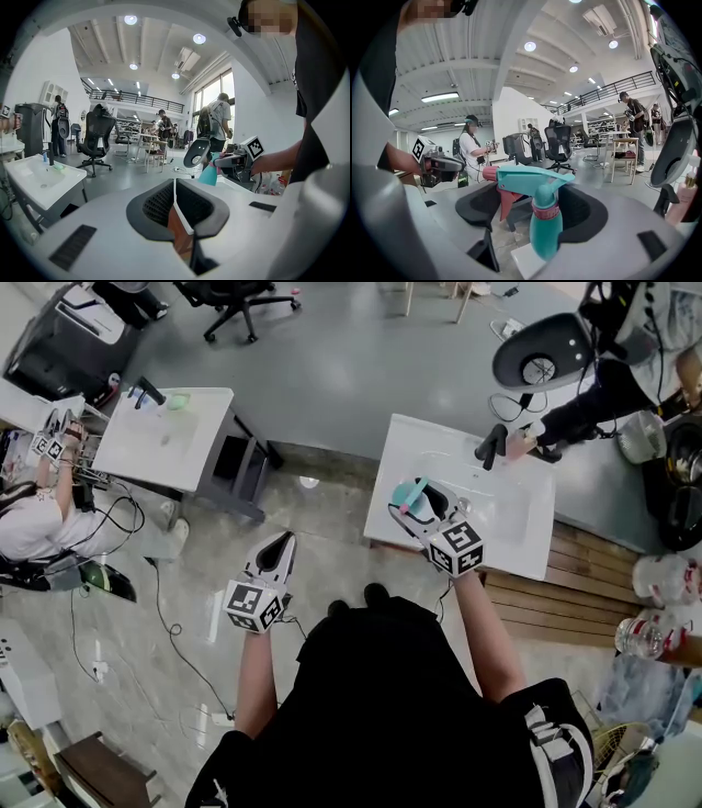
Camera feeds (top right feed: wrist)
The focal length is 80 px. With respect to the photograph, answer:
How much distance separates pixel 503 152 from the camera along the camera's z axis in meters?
2.946

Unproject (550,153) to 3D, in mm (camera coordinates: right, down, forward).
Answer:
(450, 259, 1637)

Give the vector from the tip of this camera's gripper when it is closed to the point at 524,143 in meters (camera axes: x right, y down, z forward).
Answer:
(-0.144, 0.043, 2.603)

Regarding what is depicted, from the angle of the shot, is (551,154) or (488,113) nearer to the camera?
(551,154)

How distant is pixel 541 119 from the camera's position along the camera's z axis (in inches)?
168.89

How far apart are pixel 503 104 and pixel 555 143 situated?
2.782 meters

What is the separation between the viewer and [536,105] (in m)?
4.256

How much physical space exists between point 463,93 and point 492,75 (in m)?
1.310

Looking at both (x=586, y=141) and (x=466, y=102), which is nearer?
(x=586, y=141)

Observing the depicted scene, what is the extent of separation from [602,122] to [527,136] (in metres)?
5.510

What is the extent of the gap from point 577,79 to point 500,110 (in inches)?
263.95

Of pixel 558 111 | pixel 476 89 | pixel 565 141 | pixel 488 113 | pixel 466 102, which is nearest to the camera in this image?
pixel 565 141

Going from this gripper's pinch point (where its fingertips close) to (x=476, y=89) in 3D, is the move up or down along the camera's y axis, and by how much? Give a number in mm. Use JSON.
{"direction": "up", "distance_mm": 1744}

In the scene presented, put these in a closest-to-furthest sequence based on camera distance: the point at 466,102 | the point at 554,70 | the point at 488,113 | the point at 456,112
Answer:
the point at 466,102
the point at 456,112
the point at 488,113
the point at 554,70

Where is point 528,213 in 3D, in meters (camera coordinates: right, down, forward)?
(-0.003, 0.955, 0.877)

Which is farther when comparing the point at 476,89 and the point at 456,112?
the point at 456,112

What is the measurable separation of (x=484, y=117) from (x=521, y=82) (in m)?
4.536

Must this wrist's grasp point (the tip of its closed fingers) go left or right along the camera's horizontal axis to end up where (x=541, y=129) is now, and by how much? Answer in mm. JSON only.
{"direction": "right", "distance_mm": 641}

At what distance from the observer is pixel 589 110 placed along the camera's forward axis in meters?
4.977

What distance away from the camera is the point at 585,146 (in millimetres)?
2266

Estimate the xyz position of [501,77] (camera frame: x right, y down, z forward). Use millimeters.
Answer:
(-656, -1538, 1673)

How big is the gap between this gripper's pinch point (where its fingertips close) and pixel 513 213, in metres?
1.230

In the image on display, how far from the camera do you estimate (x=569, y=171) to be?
69.74 inches

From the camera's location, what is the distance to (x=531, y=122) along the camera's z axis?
4.047 meters

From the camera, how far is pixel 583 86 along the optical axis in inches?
237.17

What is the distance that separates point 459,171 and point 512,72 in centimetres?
719.3

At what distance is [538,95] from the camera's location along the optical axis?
7.736 metres
